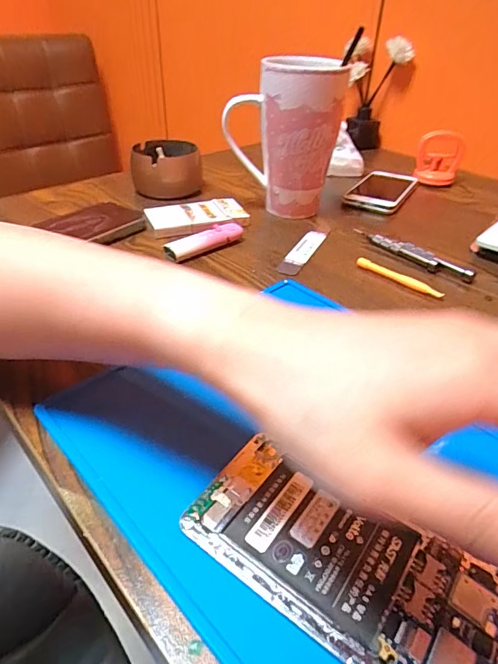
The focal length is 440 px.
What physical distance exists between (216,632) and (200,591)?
0.055 ft

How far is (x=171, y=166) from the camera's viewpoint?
0.534 m

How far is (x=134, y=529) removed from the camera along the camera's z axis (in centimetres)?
20.7

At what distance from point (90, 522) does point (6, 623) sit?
0.324 m

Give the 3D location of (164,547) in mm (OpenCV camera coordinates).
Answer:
(-39, 99, 199)

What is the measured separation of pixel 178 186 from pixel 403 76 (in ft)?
1.347

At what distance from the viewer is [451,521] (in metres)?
0.117

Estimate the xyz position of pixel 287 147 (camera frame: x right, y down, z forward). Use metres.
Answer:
(0.040, -0.190, 0.449)

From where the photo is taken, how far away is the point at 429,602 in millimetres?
174

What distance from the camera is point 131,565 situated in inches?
7.61

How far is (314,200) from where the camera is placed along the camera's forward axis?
0.496 m

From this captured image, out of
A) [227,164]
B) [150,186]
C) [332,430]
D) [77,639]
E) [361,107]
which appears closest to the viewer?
[332,430]

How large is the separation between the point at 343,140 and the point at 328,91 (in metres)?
0.238

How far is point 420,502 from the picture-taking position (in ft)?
0.390

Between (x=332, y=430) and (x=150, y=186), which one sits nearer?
(x=332, y=430)

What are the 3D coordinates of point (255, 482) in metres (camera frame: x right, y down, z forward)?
(0.003, 0.076, 0.220)

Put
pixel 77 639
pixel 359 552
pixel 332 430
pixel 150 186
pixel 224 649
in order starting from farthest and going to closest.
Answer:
pixel 150 186 → pixel 77 639 → pixel 359 552 → pixel 224 649 → pixel 332 430

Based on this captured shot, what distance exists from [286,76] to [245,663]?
44.2 centimetres

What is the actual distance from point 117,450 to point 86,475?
2.1cm

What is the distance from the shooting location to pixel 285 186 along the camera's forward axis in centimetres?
48.2

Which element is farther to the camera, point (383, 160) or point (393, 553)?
point (383, 160)

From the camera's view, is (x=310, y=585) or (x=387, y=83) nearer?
(x=310, y=585)

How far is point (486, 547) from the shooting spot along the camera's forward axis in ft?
0.377
